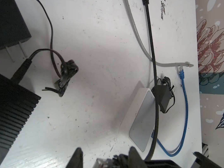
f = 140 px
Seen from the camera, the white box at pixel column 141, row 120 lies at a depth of 274 mm.
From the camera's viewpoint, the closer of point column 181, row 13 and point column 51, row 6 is point column 51, row 6.
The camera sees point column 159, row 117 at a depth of 368 mm.
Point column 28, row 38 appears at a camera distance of 135 mm.
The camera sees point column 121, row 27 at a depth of 264 mm.
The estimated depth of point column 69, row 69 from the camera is 132 mm.
